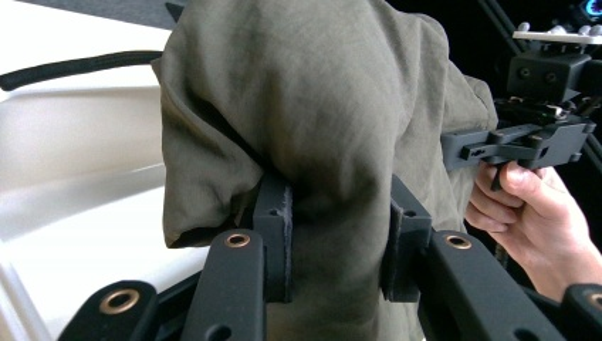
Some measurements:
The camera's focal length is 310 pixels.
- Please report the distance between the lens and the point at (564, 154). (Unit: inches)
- 8.2 inches, roughly.
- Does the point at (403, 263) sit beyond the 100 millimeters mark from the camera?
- No
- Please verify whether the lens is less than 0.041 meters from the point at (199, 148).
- No
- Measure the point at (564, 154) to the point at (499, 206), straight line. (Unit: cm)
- Around 5.8 centimeters.
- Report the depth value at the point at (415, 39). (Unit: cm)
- Approximately 10.2 centimeters.
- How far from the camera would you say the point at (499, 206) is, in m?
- That's 0.244 meters.
